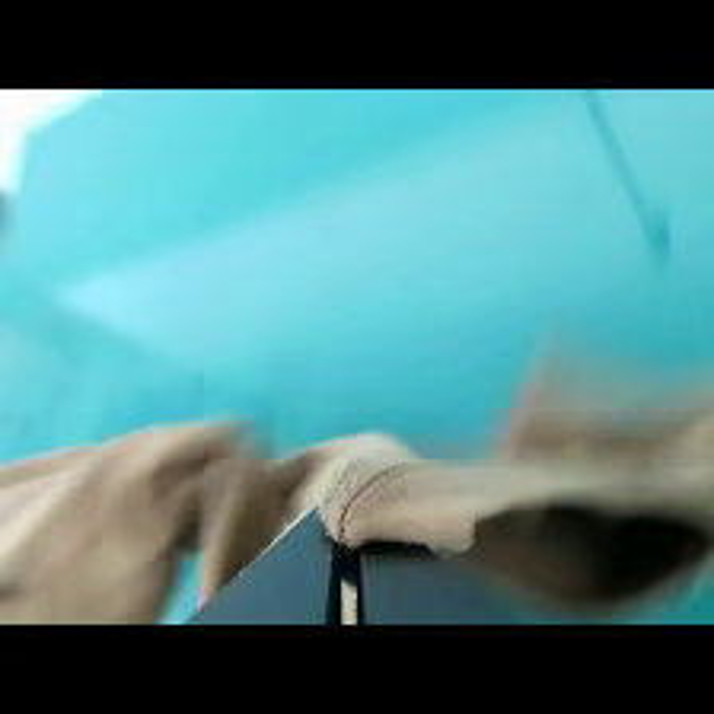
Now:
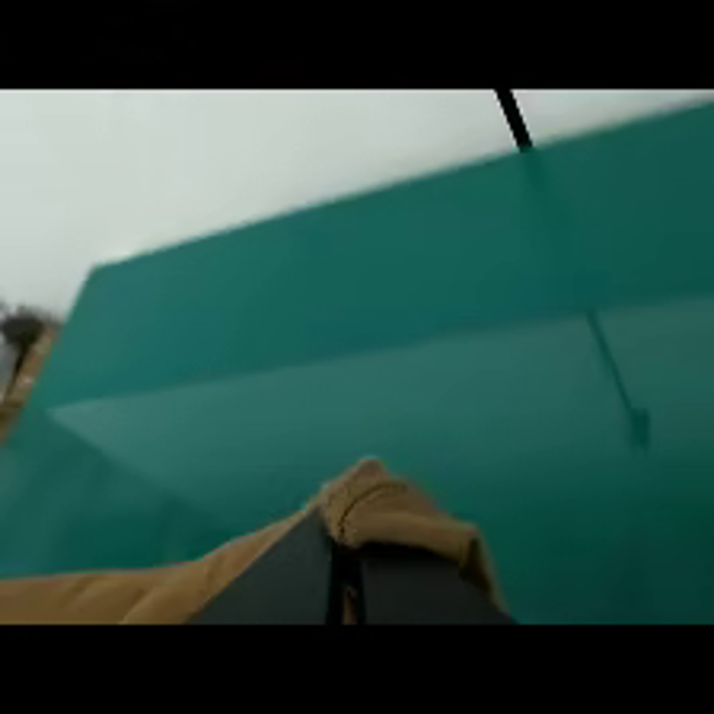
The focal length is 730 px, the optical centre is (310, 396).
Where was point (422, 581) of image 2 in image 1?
on the gripper
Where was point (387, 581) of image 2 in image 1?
on the gripper
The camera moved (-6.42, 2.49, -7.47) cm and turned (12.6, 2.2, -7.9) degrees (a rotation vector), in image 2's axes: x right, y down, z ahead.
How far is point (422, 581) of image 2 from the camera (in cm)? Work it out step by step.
In image 1: it moves with the camera, so can't triangulate
Depth ≈ 14.1 cm
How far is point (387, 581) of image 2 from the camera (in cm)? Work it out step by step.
In image 1: it moves with the camera, so can't triangulate
Depth ≈ 14.3 cm
